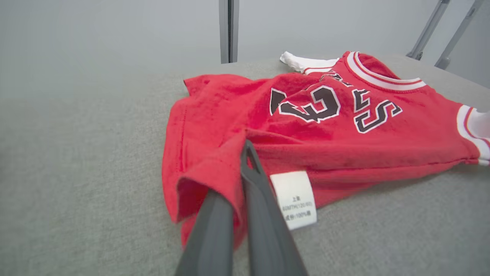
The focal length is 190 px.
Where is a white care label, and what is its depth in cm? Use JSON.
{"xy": [298, 210], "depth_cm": 12.1}
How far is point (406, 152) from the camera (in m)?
0.171
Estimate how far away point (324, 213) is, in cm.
15.0
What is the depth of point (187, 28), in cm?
57.1
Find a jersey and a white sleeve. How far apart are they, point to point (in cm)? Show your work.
Jersey: pixel (353, 125), depth ≈ 22.1 cm
White sleeve: pixel (303, 64), depth ≈ 32.9 cm
Gap in the image plane ≈ 11.4 cm
Depth gap = 32.9 − 22.1 = 10.8 cm
Distance = √(gap in the image plane² + depth gap²) = √(11.4² + 10.8²) = 15.7 cm
